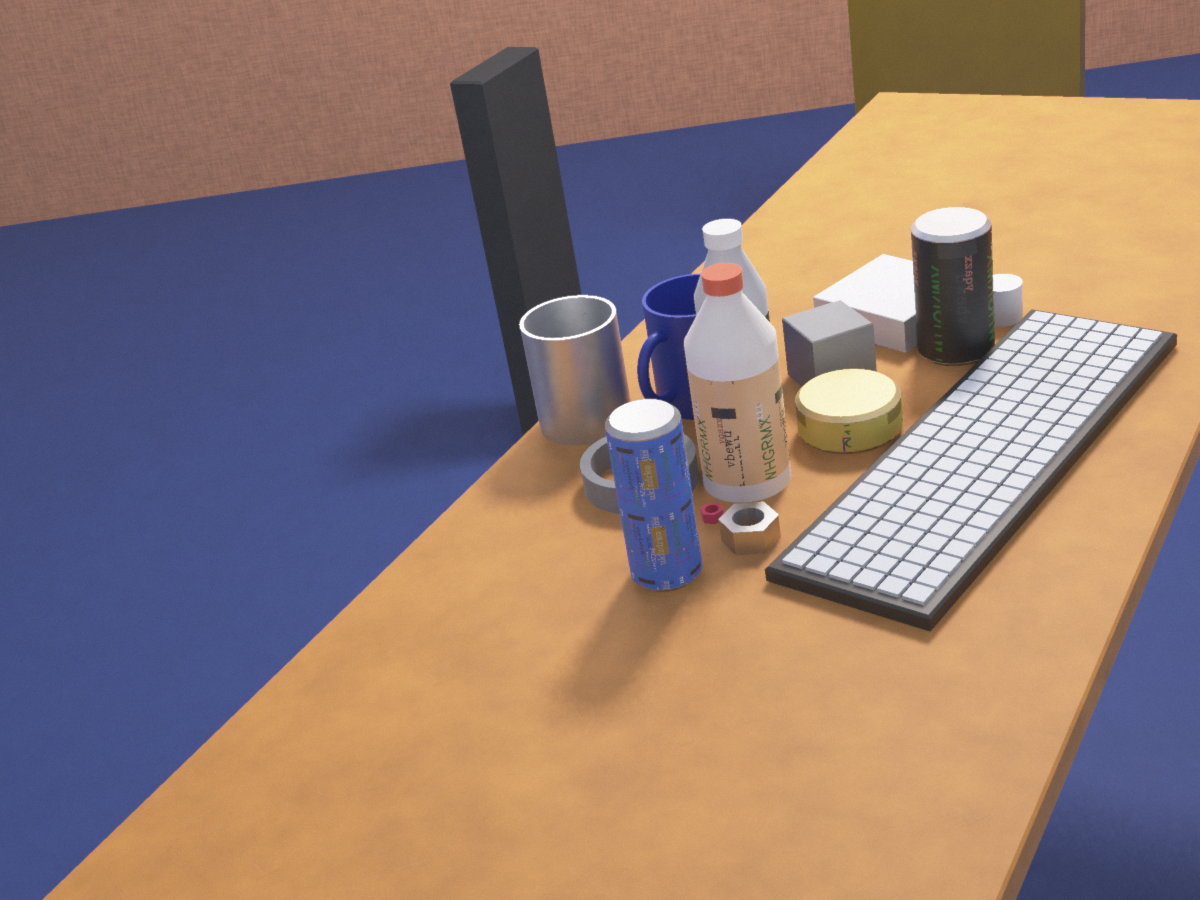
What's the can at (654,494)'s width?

2.0 inches

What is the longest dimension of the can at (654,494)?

5.5 inches

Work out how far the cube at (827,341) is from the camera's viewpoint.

51.3 inches

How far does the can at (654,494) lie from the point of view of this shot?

42.5 inches

